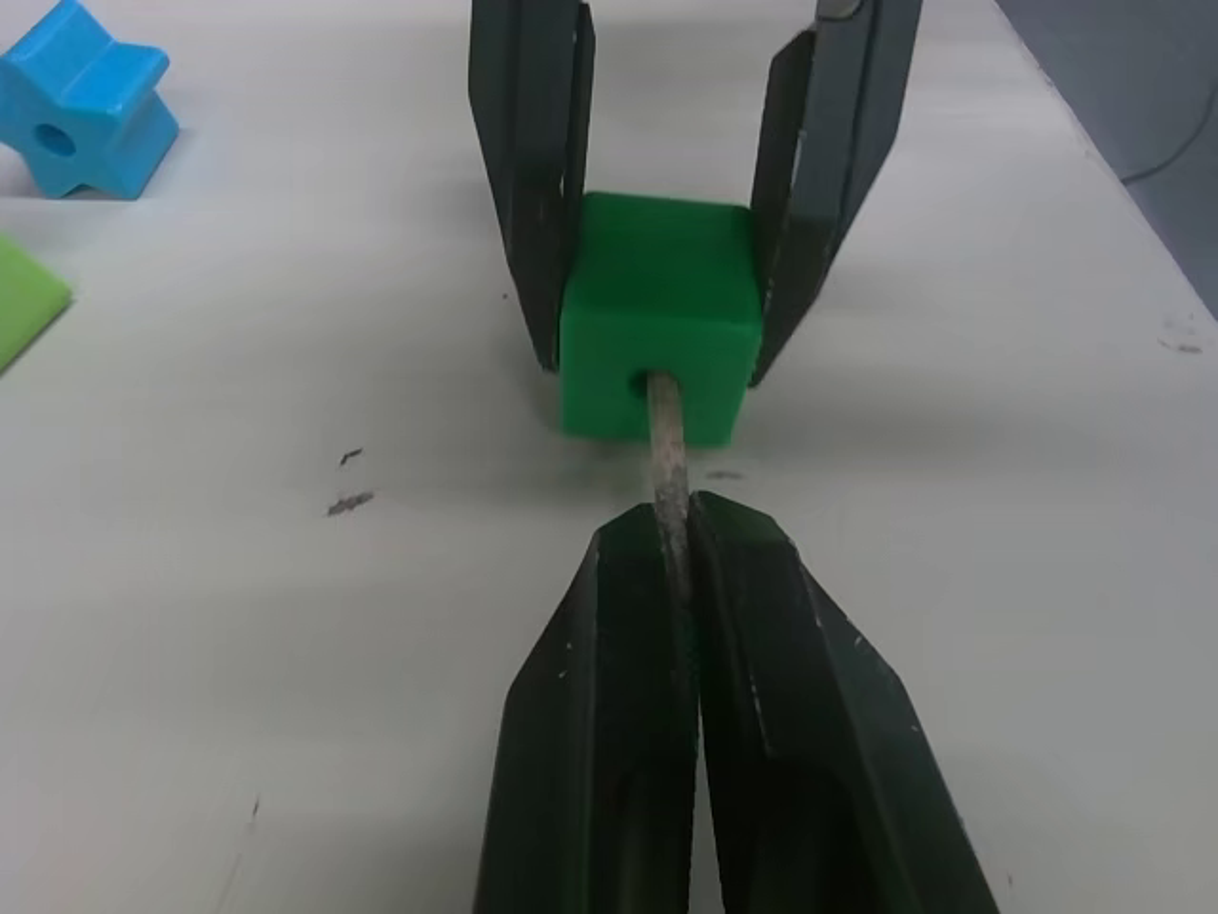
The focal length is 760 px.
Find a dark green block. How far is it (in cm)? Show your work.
Location: (661, 343)
Opposite edges: (562, 312), (761, 328)
Size in the image = √((761 - 562)² + (328 - 312)²) = 200 px
Actual size ≈ 2.8 cm
Depth = focal length · actual size / size in the image = 760 · 2.8 / 200 = 10.6 cm
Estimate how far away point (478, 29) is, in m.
0.100
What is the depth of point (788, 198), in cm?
10.0
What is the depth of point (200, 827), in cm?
9.5
